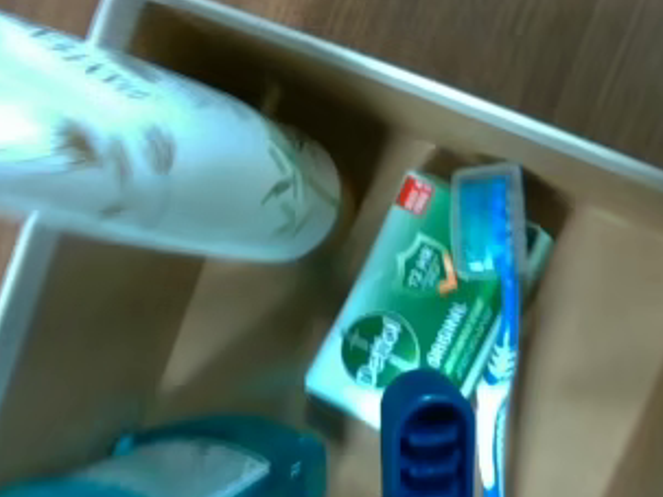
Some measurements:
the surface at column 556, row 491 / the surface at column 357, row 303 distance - 0.103 metres
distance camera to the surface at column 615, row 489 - 0.244 metres
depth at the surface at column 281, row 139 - 0.207 metres
